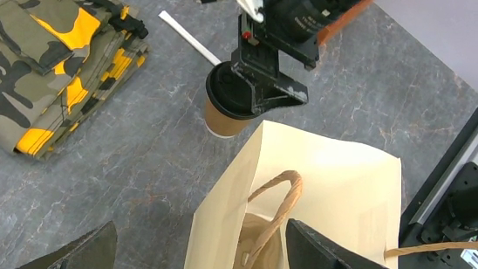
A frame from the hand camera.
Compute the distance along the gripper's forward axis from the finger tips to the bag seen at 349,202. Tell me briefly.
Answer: Estimated 90 mm.
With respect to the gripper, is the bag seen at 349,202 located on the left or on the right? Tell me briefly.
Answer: Hmm, right.
